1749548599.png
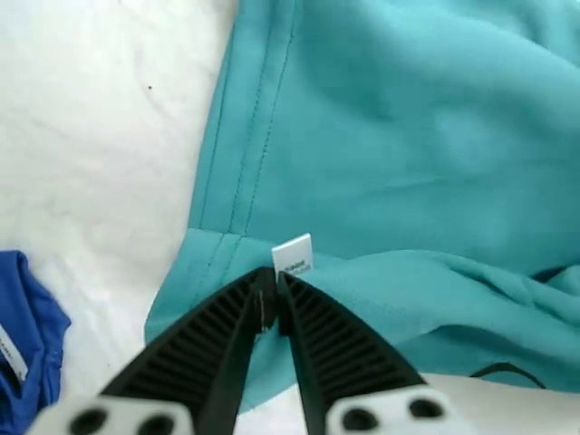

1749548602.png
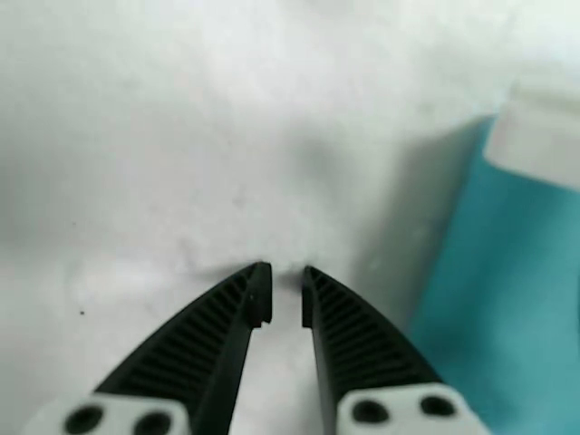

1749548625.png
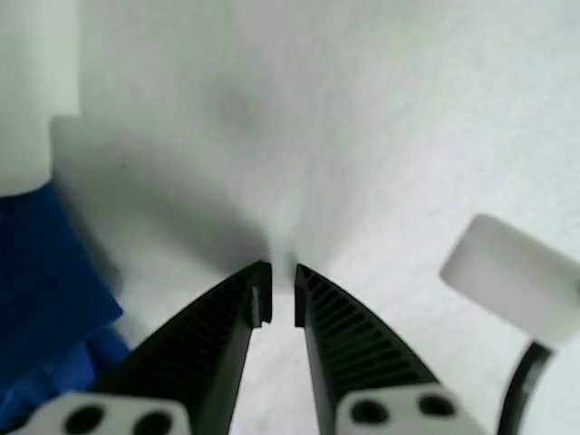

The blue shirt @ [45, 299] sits 0.112 m from the camera.
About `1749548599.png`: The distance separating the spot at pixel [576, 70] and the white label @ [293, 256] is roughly 0.115 m.
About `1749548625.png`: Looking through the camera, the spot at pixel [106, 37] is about 0.107 m away.
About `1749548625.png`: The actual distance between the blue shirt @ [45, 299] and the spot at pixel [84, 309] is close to 0.010 m.
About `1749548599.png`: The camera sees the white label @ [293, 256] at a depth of 0.155 m.
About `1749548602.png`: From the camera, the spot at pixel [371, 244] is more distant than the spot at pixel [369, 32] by 0.028 m.
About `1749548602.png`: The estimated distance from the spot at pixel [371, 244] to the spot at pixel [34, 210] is 0.110 m.
